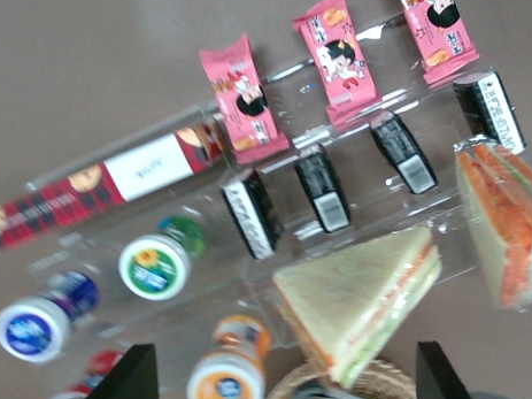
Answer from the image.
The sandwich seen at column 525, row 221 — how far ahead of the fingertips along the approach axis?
14.5 cm
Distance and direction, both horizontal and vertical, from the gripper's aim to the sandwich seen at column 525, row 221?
14.8 cm right, 1.7 cm up
